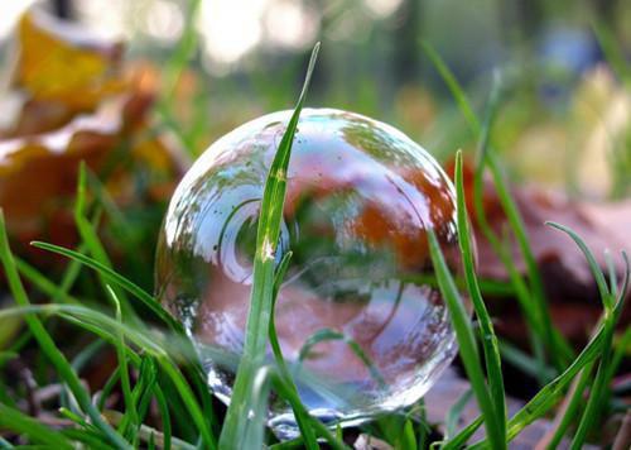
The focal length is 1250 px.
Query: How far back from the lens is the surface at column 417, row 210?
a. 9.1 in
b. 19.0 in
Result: a.
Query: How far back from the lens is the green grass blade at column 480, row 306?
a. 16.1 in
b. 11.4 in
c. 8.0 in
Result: c.
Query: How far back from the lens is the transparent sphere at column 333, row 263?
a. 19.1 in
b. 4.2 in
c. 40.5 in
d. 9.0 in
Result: d.
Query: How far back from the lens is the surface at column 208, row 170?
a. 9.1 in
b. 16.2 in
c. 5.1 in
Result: a.
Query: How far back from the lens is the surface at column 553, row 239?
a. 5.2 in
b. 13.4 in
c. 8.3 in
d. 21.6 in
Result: b.
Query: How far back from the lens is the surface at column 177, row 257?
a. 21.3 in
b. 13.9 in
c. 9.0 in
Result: c.
